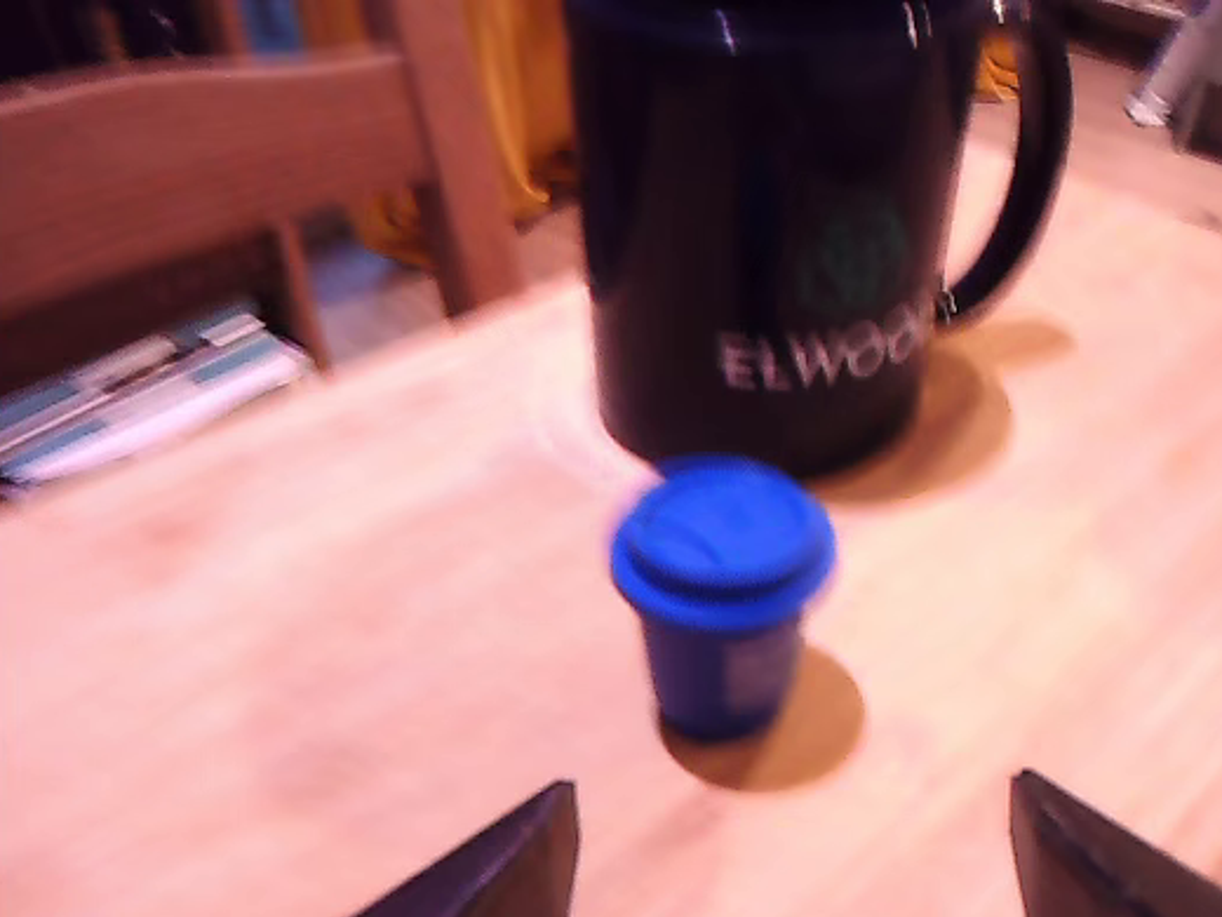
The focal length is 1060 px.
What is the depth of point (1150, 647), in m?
0.206
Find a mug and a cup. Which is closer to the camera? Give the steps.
Mug: at (769, 142), depth ≈ 18.6 cm
Cup: at (722, 553), depth ≈ 15.9 cm
Comparison: 15.9 < 18.6
Answer: cup
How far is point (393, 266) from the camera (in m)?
1.640
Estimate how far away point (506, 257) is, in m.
0.461
